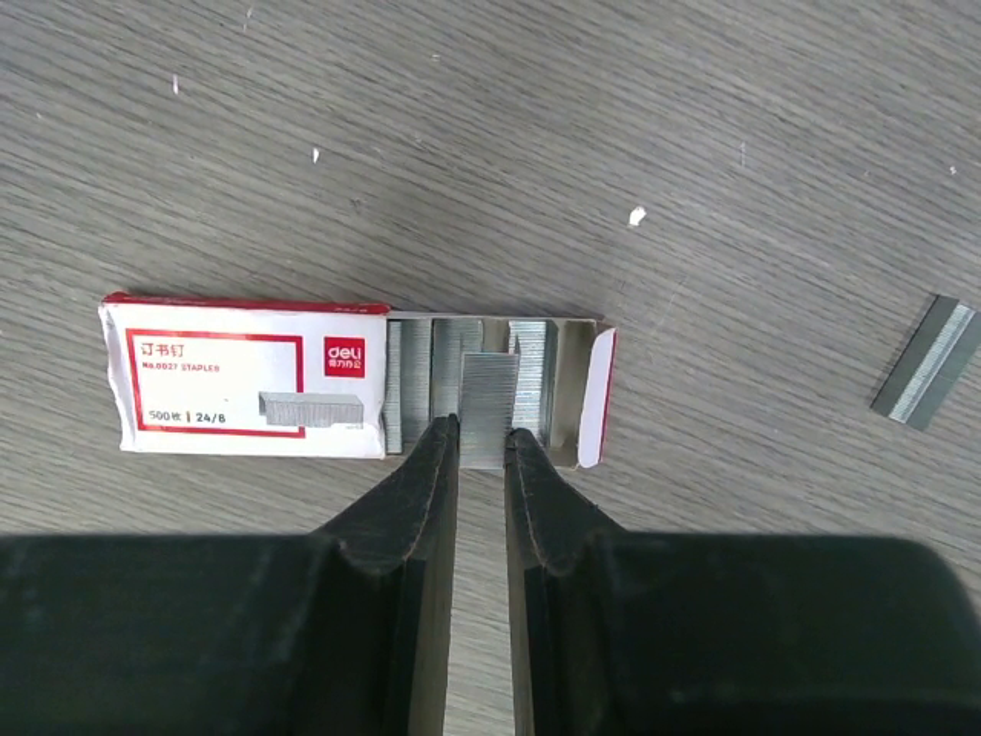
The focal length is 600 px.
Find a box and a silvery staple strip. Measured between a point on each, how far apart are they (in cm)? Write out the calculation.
Box: pixel (212, 376), depth ≈ 14.7 cm
Silvery staple strip: pixel (488, 384), depth ≈ 15.1 cm
Offset across the image ≈ 6.8 cm
Depth offset = 15.1 - 14.7 = 0.4 cm
Distance = √(offset across the image² + depth offset²) = √(6.8² + 0.4²) = 6.8 cm
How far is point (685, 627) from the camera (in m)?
0.032
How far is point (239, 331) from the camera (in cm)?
14.5
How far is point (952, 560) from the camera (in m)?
0.186
